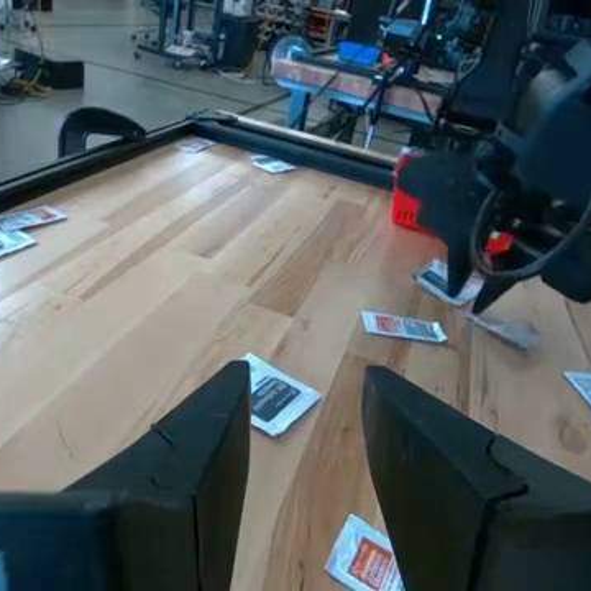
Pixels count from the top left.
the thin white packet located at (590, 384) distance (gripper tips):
370 millimeters.
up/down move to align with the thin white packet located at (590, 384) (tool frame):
Down by 138 millimeters.
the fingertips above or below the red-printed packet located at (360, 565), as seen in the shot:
Above.
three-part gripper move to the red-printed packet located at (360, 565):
Right by 31 millimeters, then down by 138 millimeters, then forward by 87 millimeters.
